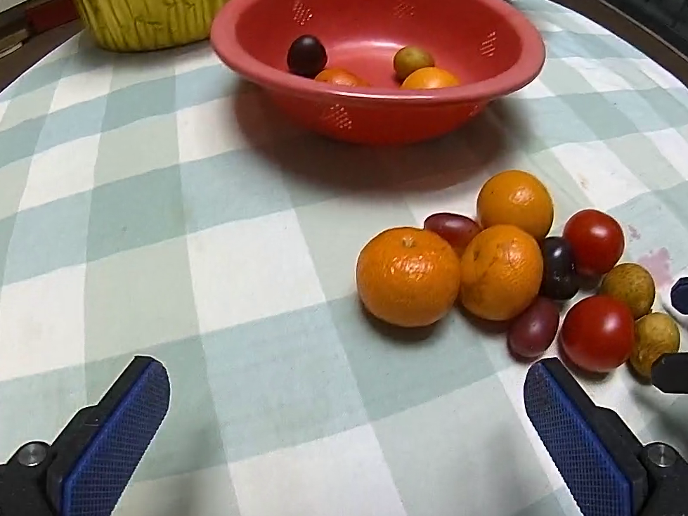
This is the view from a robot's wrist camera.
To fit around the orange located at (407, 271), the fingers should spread 3.8 cm.
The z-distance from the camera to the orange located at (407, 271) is 15.0 cm.
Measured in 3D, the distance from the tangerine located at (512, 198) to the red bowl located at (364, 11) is 21.0 cm.
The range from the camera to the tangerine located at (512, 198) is 17.8 cm.
